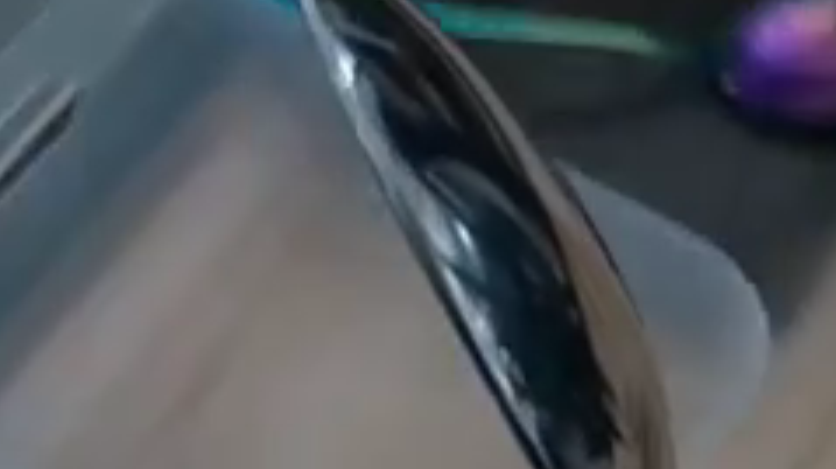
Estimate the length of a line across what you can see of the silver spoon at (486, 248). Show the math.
Physical span ≈ 1.5 cm
Opposite edges: (431, 279), (574, 199)
Span in the image = √((574 − 431)² + (279 − 199)²) = 164 px
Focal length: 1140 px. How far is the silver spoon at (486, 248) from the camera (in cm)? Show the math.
Depth = focal length × physical span / span in the image = 1140 × 1.5 / 164 = 10.4 cm
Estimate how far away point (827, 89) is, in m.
0.32
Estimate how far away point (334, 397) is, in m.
0.31
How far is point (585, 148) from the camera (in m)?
0.34
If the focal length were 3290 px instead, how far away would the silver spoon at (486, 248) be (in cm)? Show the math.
Depth = focal length × physical span / span in the image = 3290 × 1.5 / 164 = 30.1 cm
